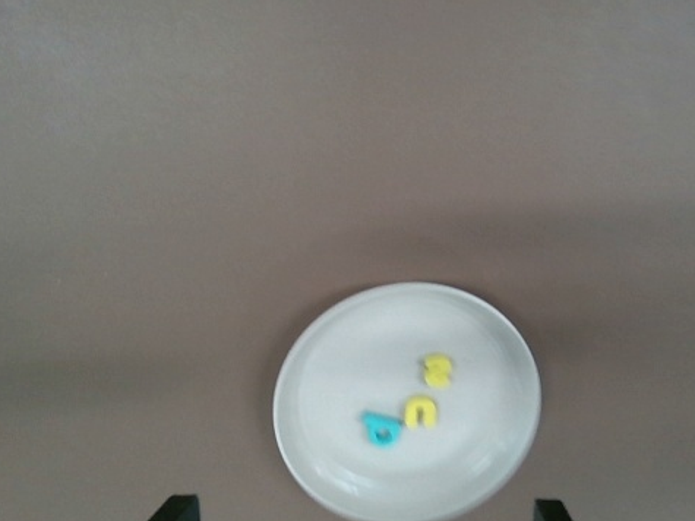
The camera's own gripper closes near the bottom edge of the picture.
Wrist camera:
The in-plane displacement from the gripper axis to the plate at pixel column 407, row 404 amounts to 0.012 m to the right and 0.047 m down.
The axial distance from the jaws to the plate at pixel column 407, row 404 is 0.266 m.
